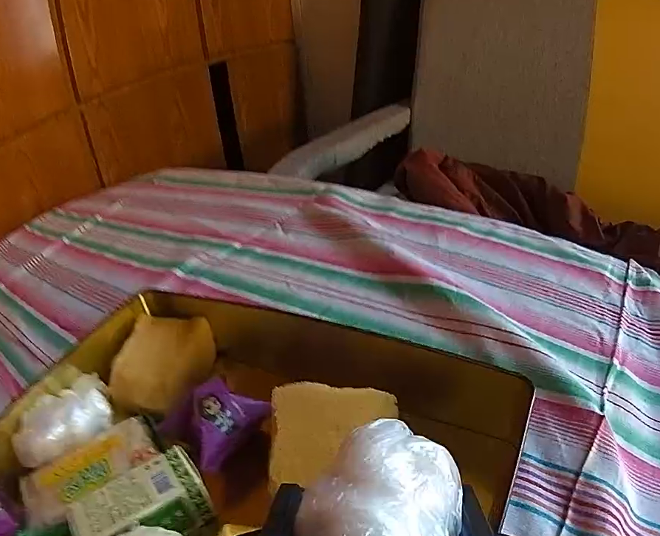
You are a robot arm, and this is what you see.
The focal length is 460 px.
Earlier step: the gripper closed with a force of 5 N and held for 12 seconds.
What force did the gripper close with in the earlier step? 5 N
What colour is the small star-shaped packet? Purple
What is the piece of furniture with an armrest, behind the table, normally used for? Sitting on
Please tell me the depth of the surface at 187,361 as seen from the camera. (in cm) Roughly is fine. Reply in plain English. It's roughly 28 centimetres from the lens.
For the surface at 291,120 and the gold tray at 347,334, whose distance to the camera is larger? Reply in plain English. The surface at 291,120 sits farther back.
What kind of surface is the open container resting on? It is resting on a table covered with a striped cloth.
